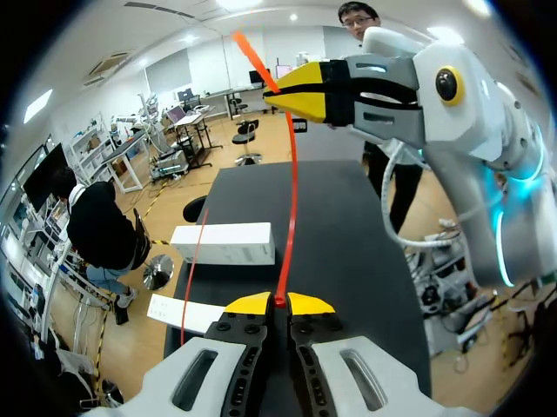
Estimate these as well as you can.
The spot at pixel column 266, row 274 and the spot at pixel column 202, row 193: distance?
A: 1.928 metres
B: 0.642 metres
C: 3.342 metres
D: 1.112 metres
Answer:
A
Report the depth value at the dark mat at column 348, row 226.
A: 0.297 metres
B: 1.079 metres
C: 0.156 metres
D: 0.566 metres
Answer:
D
Which is at a greater distance from the camera, the spot at pixel column 264, row 148 or the spot at pixel column 266, row 274?
A: the spot at pixel column 264, row 148
B: the spot at pixel column 266, row 274
Answer:
A
Determine whether the spot at pixel column 202, row 193 is located at a distance greater than 1 metre from the camera.
A: No
B: Yes
Answer:
B
Please report the distance between the lens and the spot at pixel column 219, row 292.
A: 0.446 metres
B: 0.279 metres
Answer:
A
Along the viewing direction, how far away is the spot at pixel column 159, row 304?
A: 0.311 metres
B: 0.521 metres
Answer:
A
I need to know which of the spot at pixel column 182, row 164 and the spot at pixel column 400, row 306 is farther from the camera.
A: the spot at pixel column 182, row 164
B: the spot at pixel column 400, row 306
Answer:
A
How far does the dark mat at column 348, row 226 sit from the spot at pixel column 264, row 148?
A: 3.987 metres
B: 6.339 metres
C: 2.507 metres
D: 1.577 metres
Answer:
C
